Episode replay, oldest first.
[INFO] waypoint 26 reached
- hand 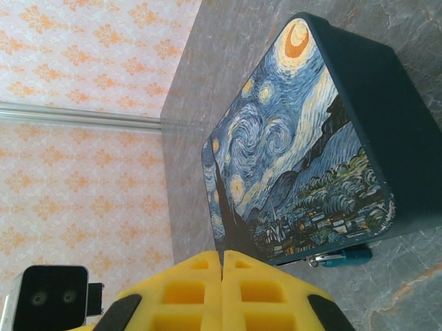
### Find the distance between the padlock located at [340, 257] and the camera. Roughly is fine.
18 cm

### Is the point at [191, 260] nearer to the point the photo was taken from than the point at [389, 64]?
yes

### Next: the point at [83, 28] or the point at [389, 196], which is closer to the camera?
the point at [389, 196]

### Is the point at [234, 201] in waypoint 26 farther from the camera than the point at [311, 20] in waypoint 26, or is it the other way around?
the point at [234, 201] in waypoint 26

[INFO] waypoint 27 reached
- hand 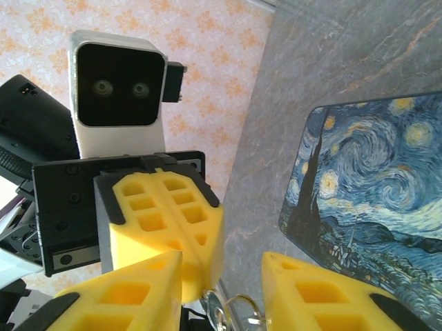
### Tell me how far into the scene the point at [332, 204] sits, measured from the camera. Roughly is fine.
21 cm

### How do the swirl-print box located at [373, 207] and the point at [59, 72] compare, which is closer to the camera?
the swirl-print box located at [373, 207]

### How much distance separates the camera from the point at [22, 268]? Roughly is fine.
25 cm

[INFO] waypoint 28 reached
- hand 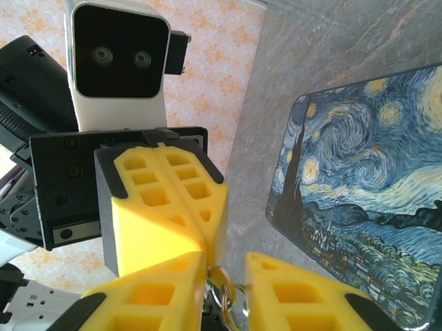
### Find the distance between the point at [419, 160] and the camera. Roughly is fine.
13 cm

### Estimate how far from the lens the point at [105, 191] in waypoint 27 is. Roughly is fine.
12 cm

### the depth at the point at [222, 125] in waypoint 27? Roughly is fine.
76 cm

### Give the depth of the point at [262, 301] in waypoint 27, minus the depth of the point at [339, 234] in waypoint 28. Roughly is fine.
24 cm

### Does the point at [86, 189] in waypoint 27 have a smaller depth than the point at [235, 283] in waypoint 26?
no

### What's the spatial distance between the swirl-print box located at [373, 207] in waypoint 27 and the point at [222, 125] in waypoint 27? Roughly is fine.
61 cm

